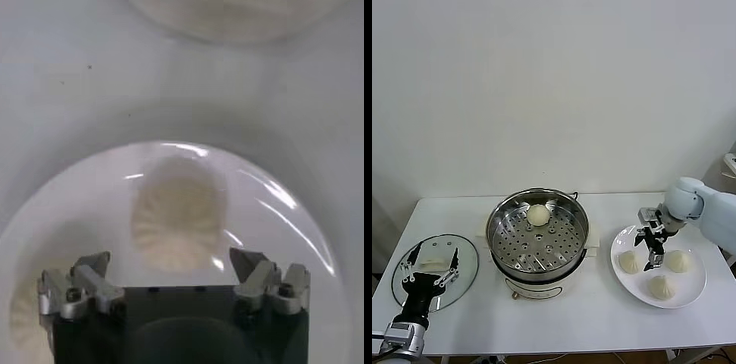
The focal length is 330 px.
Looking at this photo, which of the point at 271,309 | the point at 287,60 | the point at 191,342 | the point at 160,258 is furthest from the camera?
the point at 287,60

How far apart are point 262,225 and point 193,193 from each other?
0.071m

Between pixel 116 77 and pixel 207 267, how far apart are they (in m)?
0.199

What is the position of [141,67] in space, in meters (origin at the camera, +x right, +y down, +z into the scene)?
(-0.039, -0.110, 0.314)

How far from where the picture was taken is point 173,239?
0.941ft

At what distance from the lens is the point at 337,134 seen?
331 millimetres

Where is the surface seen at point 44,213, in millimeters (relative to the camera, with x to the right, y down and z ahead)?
(-118, 27, 272)

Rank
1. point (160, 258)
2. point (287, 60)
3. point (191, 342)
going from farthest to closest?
point (287, 60)
point (160, 258)
point (191, 342)

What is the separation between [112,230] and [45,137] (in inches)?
4.22

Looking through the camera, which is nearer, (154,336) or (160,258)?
(154,336)

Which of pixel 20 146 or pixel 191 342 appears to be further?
pixel 20 146

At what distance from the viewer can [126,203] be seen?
29.1 cm

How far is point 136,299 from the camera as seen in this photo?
0.155 m

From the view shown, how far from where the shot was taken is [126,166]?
283 mm

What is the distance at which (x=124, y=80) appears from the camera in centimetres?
31.1

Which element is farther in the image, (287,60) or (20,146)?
(287,60)

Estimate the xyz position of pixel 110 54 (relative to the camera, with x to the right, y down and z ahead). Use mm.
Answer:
(-69, -123, 312)

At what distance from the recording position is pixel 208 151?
0.287 m

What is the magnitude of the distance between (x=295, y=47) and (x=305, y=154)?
0.108 meters

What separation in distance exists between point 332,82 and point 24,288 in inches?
13.75

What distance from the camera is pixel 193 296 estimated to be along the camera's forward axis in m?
0.159

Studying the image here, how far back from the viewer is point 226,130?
0.319 meters

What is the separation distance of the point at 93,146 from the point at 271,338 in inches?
8.96
